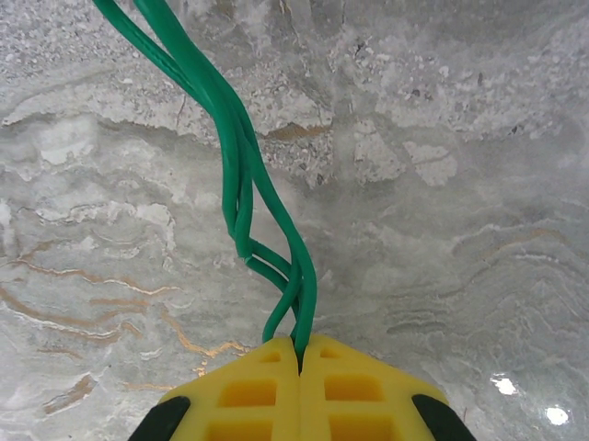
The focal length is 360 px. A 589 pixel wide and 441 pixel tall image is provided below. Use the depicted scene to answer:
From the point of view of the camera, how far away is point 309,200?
0.374 ft

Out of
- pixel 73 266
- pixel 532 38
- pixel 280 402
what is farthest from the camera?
pixel 73 266

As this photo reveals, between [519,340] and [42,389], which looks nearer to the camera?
[519,340]

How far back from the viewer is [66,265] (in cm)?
12.8

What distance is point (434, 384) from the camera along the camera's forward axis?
10.9cm

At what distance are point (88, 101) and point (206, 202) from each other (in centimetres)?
5.7

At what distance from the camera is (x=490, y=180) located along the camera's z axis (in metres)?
0.10

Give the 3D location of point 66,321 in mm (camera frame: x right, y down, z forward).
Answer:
(-83, 36, 128)

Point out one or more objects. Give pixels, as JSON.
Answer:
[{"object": "green cable", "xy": [235, 156]}]

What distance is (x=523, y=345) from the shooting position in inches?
4.13

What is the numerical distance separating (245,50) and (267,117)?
2.3 cm

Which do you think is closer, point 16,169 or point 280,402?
point 280,402

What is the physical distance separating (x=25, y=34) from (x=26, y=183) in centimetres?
5.4

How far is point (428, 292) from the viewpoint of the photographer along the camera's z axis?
10.9 centimetres

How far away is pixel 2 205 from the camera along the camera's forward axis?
13.2 cm

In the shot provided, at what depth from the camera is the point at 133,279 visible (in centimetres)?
12.4

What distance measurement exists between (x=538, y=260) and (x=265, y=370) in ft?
0.28

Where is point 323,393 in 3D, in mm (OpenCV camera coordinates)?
(5, 32, 66)
